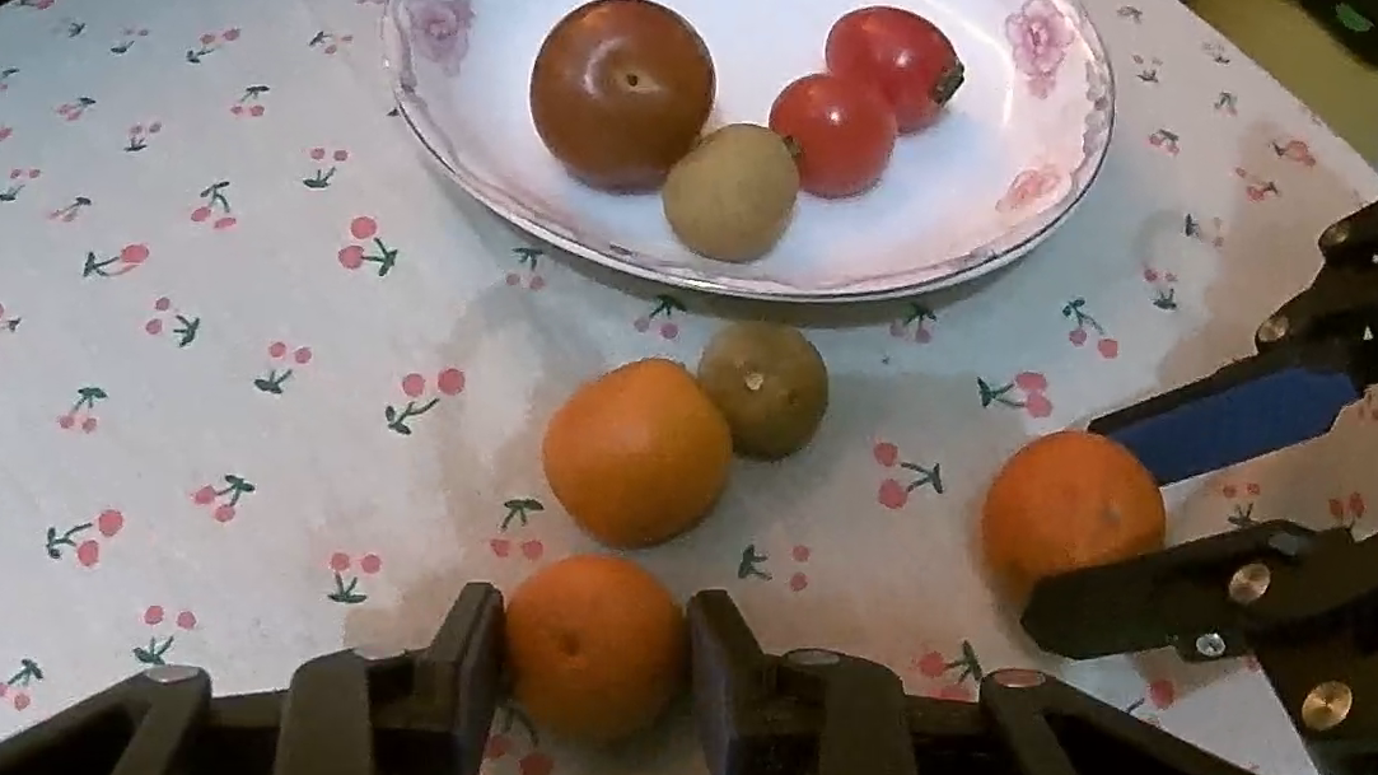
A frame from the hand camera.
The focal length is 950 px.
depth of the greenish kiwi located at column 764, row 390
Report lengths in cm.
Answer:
Approximately 17.7 centimeters
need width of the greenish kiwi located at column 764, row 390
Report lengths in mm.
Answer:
Approximately 23 millimeters
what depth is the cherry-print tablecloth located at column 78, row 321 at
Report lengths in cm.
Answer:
Approximately 21.0 centimeters
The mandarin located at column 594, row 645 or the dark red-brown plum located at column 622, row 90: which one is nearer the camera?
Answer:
The mandarin
